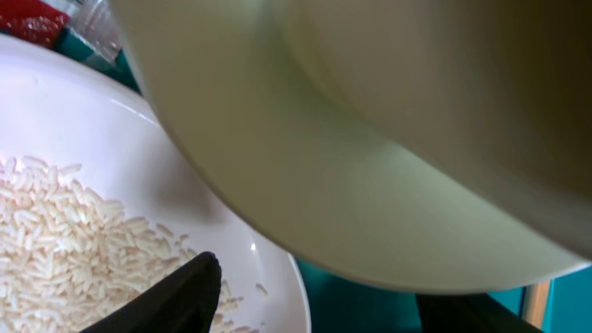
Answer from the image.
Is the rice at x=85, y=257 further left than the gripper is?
Yes
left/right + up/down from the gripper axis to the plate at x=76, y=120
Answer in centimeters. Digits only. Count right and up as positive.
(-7, 4)
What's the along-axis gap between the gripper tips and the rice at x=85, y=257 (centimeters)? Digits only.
1
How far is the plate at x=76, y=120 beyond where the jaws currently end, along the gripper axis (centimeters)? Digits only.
2
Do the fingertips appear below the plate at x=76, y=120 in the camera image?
Yes
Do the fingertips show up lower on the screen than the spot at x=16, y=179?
Yes
